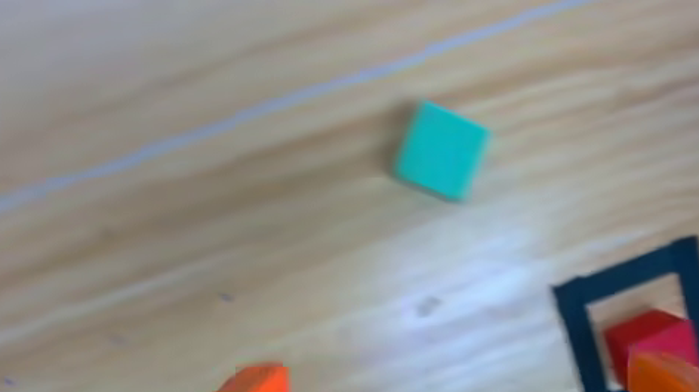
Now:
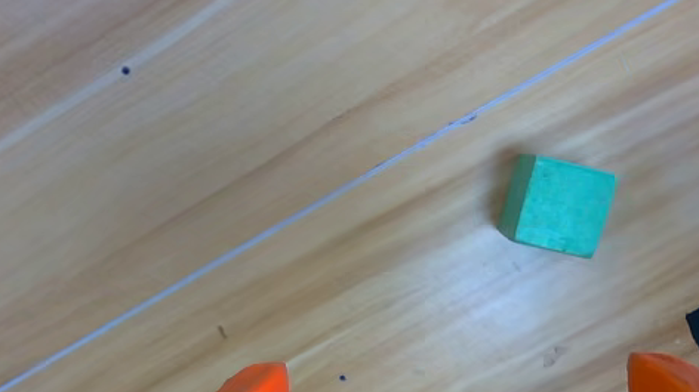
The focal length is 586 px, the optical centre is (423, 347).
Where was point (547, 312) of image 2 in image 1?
[425, 263]
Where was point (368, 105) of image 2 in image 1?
[284, 43]
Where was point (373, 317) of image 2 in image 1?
[263, 241]
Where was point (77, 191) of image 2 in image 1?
out of view
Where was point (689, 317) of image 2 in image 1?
[556, 290]
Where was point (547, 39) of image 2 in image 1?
[448, 17]
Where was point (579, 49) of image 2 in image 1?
[475, 31]
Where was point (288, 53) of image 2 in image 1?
out of view
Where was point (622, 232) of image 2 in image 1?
[499, 200]
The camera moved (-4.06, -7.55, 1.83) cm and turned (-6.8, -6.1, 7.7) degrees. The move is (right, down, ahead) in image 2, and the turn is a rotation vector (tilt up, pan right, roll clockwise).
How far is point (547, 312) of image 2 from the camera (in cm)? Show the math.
In image 1: (425, 263)
Lens distortion: small
Corrected for the turn = (425, 263) rotated by (6.8, 6.1, -7.7) degrees = (472, 186)
Shift in y = 186 - 312 = -126 px
Pixels from centre = 186 - 347 = -161 px
Depth = (focal length * move down - pixels from centre * move ahead) / shift = (586 * (-7.55) - (-161) * 1.83) / (-126) = (-4424.3 - (-294.63)) / (-126) = -4129.67 / (-126) = 32.8 cm
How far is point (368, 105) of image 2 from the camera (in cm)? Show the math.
In image 1: (284, 43)
Lens distortion: small
Corrected for the turn = (284, 43) rotated by (6.8, 6.1, -7.7) degrees = (295, -24)
Shift in y = -24 - 105 = -129 px
Pixels from centre = -24 - 347 = -371 px
Depth = (focal length * move down - pixels from centre * move ahead) / shift = (586 * (-7.55) - (-371) * 1.83) / (-129) = (-4424.3 - (-678.93)) / (-129) = -3745.37 / (-129) = 29.0 cm
